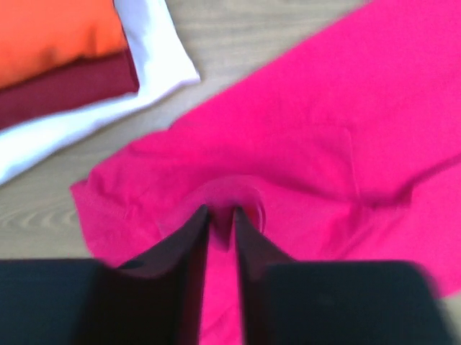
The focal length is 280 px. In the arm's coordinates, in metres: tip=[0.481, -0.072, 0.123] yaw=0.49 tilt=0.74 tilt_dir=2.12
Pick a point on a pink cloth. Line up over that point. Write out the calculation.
Pink cloth: pixel (335, 144)
Spot straight below the gripper: (231, 183)
Offset right in the image ~ 0.086 m
Offset up in the image ~ 0.034 m
Image right, in the arm's axes = (cos(yaw), sin(yaw)) = (cos(0.49), sin(0.49)) = (0.882, 0.471)
Image up, in the arm's axes = (-sin(yaw), cos(yaw)) = (-0.471, 0.882)
Move = offset right * image right + offset up * image up = 0.086 * (0.882, 0.471) + 0.034 * (-0.471, 0.882) = (0.060, 0.070) m
Goal = tip + move = (0.481, -0.072) + (0.060, 0.070) = (0.541, -0.002) m
Distance to move = sqrt(0.060**2 + 0.070**2) = 0.092 m
Lined up before moving (within 0.02 m)? 0.092 >= 0.02, so no
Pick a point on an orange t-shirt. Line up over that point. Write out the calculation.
Orange t-shirt: pixel (45, 34)
Spot straight below the gripper: (231, 183)
Offset right in the image ~ -0.093 m
Offset up in the image ~ 0.094 m
Image right, in the arm's axes = (cos(yaw), sin(yaw)) = (cos(0.49), sin(0.49)) = (0.882, 0.471)
Image up, in the arm's axes = (-sin(yaw), cos(yaw)) = (-0.471, 0.882)
Move = offset right * image right + offset up * image up = -0.093 * (0.882, 0.471) + 0.094 * (-0.471, 0.882) = (-0.126, 0.039) m
Goal = tip + move = (0.481, -0.072) + (-0.126, 0.039) = (0.355, -0.033) m
Distance to move = sqrt((-0.126)**2 + 0.039**2) = 0.132 m
Lined up before moving (within 0.02 m)? 0.132 >= 0.02, so no
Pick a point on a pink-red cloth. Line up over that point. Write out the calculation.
Pink-red cloth: pixel (85, 82)
Spot straight below the gripper: (231, 183)
Offset right in the image ~ -0.093 m
Offset up in the image ~ 0.076 m
Image right, in the arm's axes = (cos(yaw), sin(yaw)) = (cos(0.49), sin(0.49)) = (0.882, 0.471)
Image up, in the arm's axes = (-sin(yaw), cos(yaw)) = (-0.471, 0.882)
Move = offset right * image right + offset up * image up = -0.093 * (0.882, 0.471) + 0.076 * (-0.471, 0.882) = (-0.118, 0.023) m
Goal = tip + move = (0.481, -0.072) + (-0.118, 0.023) = (0.363, -0.049) m
Distance to move = sqrt((-0.118)**2 + 0.023**2) = 0.120 m
Lined up before moving (within 0.02 m)? 0.120 >= 0.02, so no
